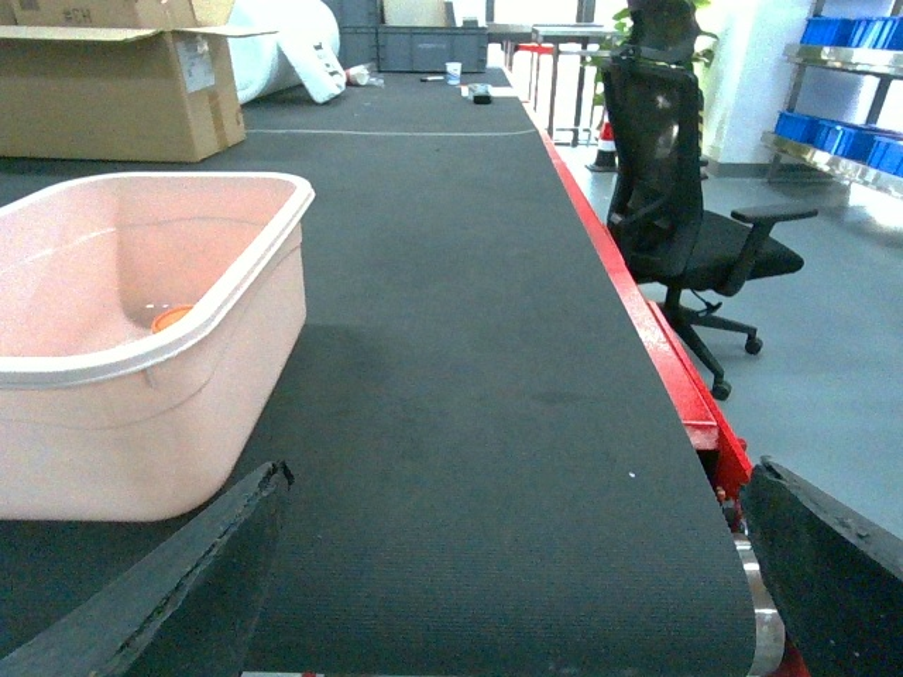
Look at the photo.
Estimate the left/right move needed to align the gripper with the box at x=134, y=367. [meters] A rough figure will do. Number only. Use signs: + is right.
-0.16
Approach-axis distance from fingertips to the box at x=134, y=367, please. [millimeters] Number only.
145
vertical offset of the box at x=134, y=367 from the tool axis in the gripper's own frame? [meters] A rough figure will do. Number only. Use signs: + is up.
-0.07
